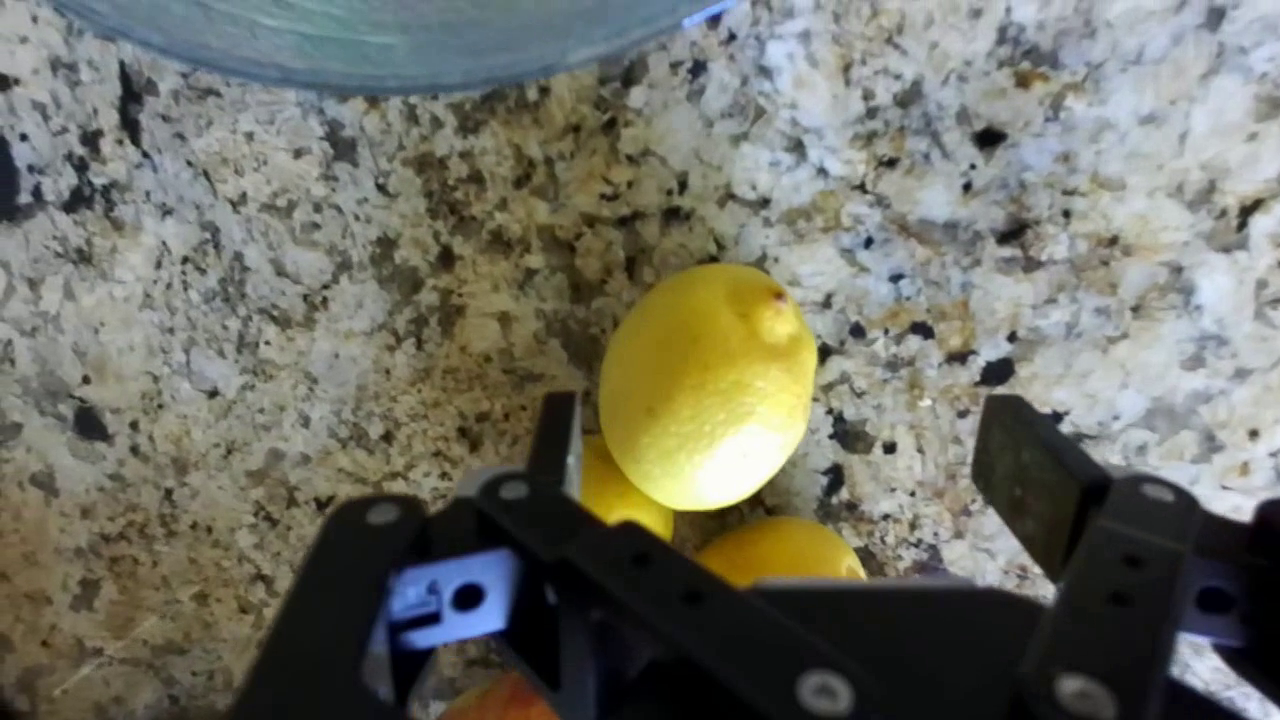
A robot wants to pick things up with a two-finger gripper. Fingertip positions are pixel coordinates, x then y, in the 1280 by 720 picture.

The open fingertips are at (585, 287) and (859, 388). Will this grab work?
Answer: Yes

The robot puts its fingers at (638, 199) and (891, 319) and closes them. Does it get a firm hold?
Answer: No

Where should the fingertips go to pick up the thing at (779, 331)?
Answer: [[577, 334], [842, 414]]

